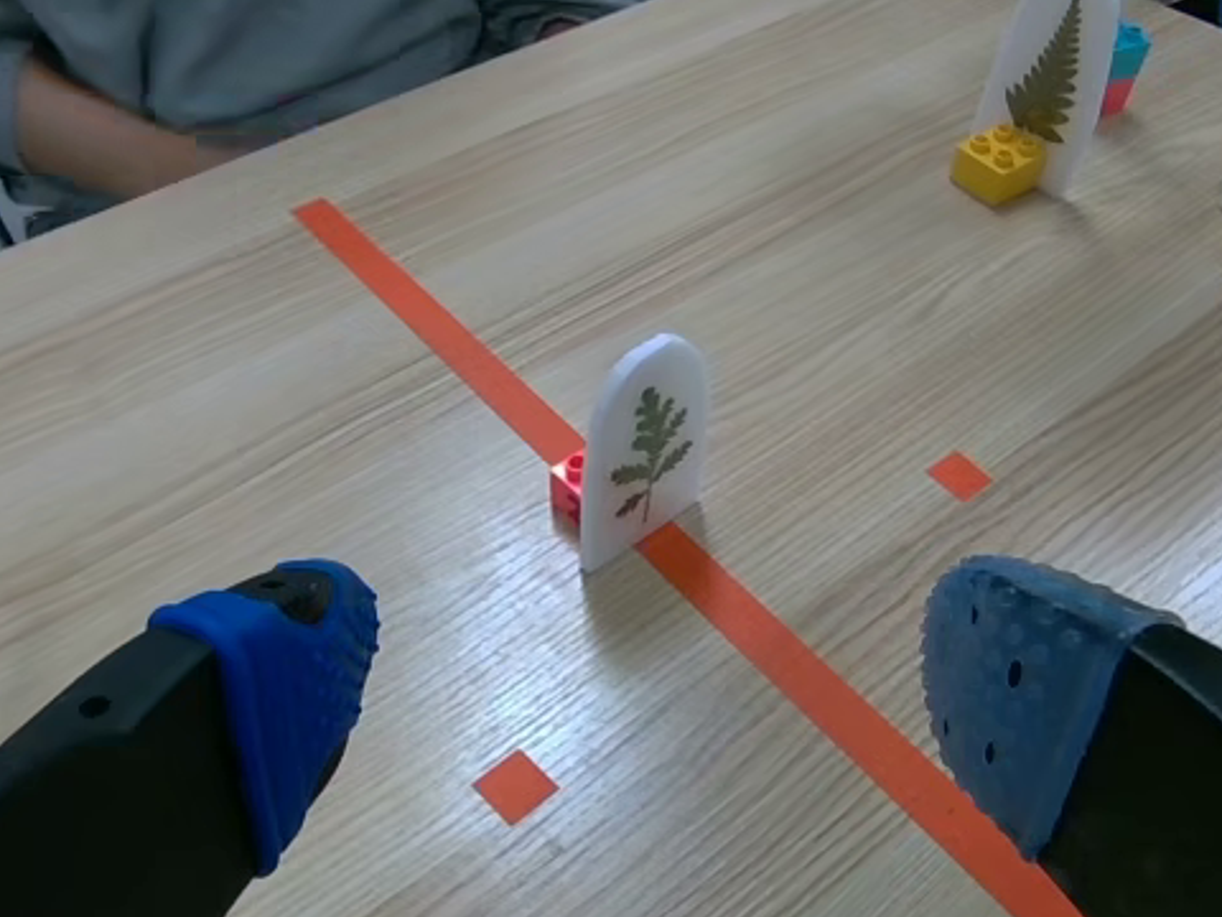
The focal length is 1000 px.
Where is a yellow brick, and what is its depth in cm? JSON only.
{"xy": [996, 161], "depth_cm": 49.7}
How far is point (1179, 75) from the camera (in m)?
0.58
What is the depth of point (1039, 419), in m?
0.42
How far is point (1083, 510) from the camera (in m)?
0.39
